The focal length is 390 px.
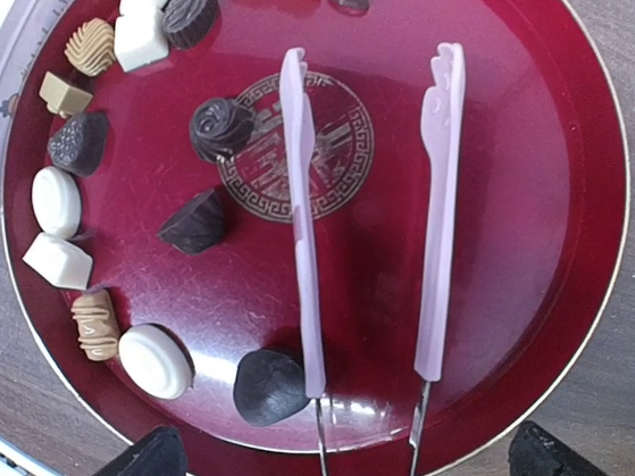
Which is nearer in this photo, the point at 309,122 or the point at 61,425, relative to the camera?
the point at 309,122

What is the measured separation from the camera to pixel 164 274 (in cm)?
16.6

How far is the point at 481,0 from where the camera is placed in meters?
0.16

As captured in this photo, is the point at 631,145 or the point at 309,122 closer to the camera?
the point at 309,122

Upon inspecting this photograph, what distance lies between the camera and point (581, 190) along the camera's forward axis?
6.07 inches

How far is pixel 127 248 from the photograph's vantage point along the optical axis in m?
0.17

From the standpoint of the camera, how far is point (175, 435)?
0.308ft

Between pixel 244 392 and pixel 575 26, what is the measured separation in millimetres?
222

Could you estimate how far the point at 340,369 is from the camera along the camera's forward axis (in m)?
0.16

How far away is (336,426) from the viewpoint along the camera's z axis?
15.8 centimetres

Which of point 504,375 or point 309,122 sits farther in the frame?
point 504,375

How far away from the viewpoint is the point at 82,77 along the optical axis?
17.3cm

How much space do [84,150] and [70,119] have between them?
18mm

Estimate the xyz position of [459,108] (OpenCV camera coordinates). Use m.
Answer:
(0.047, -0.043, 0.117)

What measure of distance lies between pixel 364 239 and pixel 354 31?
0.10 m

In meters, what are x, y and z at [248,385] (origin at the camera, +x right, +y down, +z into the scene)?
(-0.028, 0.057, 0.142)

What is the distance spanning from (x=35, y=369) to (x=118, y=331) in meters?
0.08

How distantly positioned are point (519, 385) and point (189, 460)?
14.7 cm

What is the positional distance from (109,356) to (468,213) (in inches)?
6.91

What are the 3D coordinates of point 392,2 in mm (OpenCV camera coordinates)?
(36, -118, 166)

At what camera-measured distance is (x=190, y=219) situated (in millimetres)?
140
